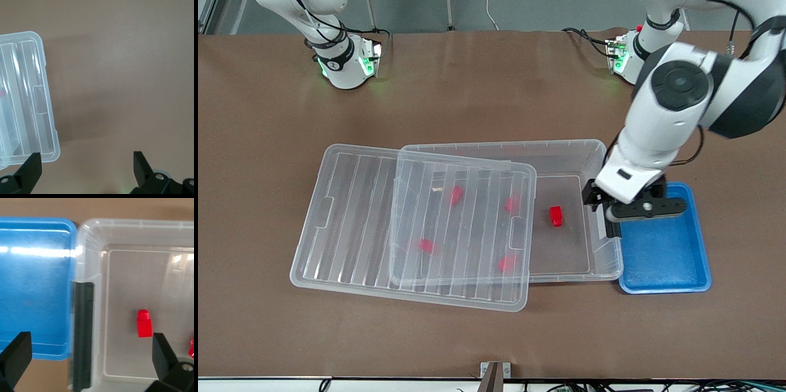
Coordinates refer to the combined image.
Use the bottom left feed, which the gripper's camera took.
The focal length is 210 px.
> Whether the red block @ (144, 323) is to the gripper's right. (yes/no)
yes
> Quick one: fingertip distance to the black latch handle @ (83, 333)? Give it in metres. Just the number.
0.173
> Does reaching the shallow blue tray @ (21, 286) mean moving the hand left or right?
left
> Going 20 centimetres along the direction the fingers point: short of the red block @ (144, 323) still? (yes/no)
yes
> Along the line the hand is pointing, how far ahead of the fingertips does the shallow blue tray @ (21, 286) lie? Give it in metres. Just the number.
0.347
